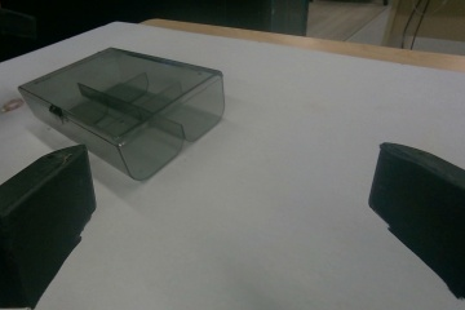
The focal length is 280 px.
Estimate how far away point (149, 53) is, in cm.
46.8
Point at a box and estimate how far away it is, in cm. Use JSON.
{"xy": [132, 88], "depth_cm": 34.8}
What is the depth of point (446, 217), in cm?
6.4
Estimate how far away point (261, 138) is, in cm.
25.8
